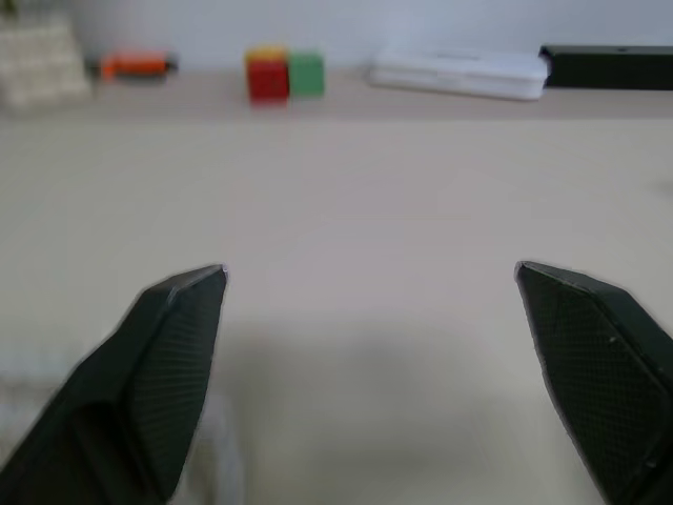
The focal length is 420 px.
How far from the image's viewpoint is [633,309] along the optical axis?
0.068 m

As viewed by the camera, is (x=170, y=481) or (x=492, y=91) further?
(x=492, y=91)

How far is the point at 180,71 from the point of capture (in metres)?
0.546

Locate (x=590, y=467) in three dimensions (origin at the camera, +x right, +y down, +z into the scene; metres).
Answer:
(0.045, 0.037, 0.071)

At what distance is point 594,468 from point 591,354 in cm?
2.0

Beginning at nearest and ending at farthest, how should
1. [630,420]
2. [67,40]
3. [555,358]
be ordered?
[630,420] → [555,358] → [67,40]

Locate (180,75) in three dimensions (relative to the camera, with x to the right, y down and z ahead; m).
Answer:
(-0.193, -0.227, 0.527)

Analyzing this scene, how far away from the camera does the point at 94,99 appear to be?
44.4cm

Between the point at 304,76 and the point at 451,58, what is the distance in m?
0.175

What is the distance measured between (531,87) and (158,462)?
0.491 m

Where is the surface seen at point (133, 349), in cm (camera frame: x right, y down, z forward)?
(-3.0, 1.5, 6.2)

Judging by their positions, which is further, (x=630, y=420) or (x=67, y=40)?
(x=67, y=40)

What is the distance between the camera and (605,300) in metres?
0.070

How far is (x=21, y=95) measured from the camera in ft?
1.331

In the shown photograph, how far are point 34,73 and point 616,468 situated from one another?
0.525m

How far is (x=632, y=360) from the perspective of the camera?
6.1 cm

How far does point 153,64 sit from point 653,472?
0.593 metres

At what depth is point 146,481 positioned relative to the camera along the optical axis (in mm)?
64

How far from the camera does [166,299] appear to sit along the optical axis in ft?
0.236

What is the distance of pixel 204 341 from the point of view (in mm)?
84

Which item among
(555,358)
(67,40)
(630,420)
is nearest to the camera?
(630,420)

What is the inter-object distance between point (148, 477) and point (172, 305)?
0.027 metres
